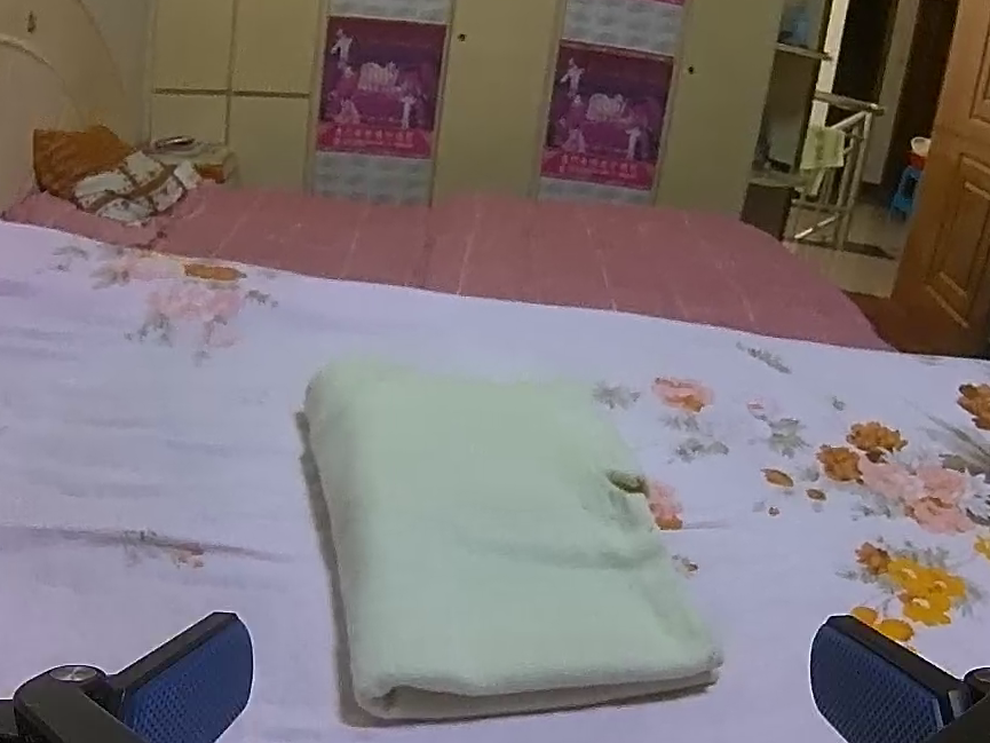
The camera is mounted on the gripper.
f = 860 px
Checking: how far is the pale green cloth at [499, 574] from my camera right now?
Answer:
Approx. 42.9 cm
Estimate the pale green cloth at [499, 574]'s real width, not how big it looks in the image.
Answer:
Approx. 17.9 cm
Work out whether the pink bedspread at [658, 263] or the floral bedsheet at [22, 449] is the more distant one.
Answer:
The pink bedspread
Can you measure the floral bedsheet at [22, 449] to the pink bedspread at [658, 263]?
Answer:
Approx. 164.8 cm
